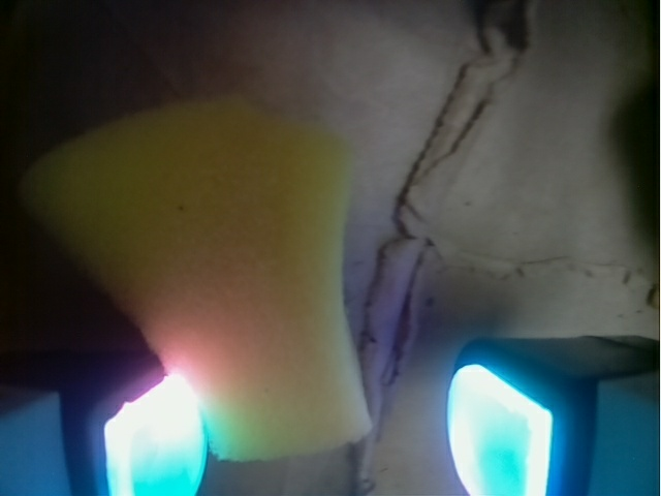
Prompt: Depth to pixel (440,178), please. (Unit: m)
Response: Roughly 0.097 m.

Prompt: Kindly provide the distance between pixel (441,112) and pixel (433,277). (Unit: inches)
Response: Roughly 1.9 in.

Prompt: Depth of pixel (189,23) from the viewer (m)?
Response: Roughly 0.088 m.

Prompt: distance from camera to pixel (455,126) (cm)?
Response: Roughly 9.5 cm.

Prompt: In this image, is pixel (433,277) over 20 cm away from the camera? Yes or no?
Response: No.

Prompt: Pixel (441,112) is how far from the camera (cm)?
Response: Roughly 9.5 cm.

